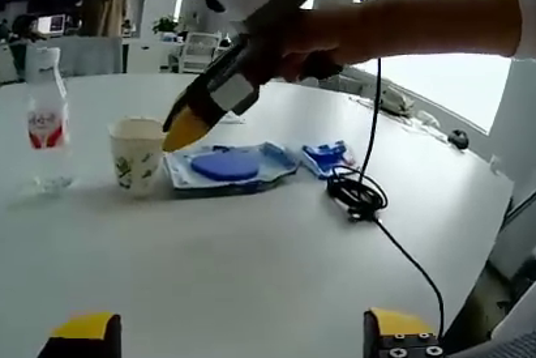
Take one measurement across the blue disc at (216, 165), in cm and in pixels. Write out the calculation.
True size ≈ 10.2 cm
Opposite edges: (192, 165), (258, 165)
Apparent size = 258 - 192 = 66 px
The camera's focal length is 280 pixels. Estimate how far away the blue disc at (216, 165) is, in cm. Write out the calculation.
Distance from the camera = focal length · true size / apparent size = 280 · 10.2 / 66 = 43.3 cm
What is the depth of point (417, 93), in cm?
198.6
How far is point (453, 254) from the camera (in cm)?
33.6
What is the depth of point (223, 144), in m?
0.50
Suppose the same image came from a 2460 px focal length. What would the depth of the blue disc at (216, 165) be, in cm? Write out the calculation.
Distance from the camera = focal length · true size / apparent size = 2460 · 10.2 / 66 = 380.2 cm
